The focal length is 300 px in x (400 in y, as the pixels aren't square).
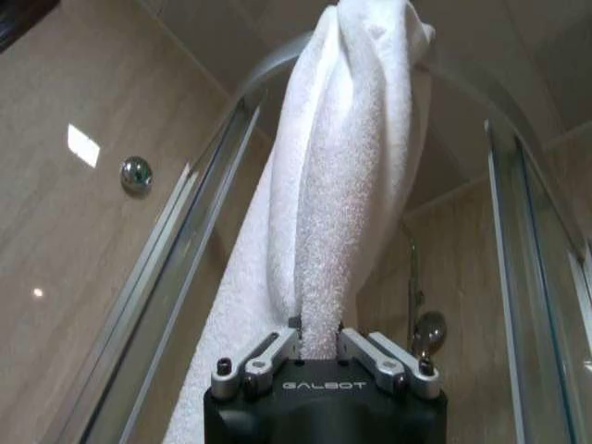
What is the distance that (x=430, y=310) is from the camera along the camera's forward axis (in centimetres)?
109.6

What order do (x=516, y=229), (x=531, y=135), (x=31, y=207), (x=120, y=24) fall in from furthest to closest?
(x=120, y=24) → (x=31, y=207) → (x=531, y=135) → (x=516, y=229)

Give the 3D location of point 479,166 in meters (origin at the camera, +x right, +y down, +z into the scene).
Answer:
(0.678, -0.170, 1.160)

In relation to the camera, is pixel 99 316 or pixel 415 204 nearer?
pixel 99 316

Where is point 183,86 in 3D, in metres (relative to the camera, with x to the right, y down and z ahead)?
(-0.440, -0.388, 1.115)

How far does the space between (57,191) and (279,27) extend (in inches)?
29.67

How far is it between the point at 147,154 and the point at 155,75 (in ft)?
0.788

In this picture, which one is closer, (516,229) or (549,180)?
(516,229)

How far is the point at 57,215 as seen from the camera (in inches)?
30.91

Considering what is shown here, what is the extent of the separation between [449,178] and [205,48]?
1.018 metres

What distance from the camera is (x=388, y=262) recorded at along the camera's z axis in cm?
132.2

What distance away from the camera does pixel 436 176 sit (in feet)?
4.057

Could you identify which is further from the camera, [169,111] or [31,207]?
[169,111]

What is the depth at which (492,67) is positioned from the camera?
93.5cm

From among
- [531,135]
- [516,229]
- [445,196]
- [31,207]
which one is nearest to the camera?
[516,229]

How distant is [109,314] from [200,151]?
1.553 ft

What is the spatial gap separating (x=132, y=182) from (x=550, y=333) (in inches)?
40.38

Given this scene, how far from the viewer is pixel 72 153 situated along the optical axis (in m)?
0.845

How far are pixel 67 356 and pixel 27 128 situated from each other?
0.463 meters

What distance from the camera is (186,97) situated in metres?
1.111

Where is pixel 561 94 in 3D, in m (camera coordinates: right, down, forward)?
(0.801, -0.306, 0.944)

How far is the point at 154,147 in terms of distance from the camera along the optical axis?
99.8 centimetres

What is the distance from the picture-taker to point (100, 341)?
0.752 metres
